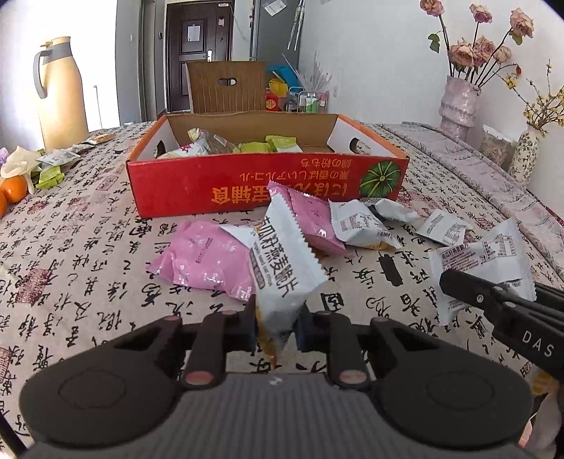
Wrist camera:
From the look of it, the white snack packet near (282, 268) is 0.100 metres from the camera.
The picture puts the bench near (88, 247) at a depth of 0.223 metres.
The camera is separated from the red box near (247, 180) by 0.264 metres.
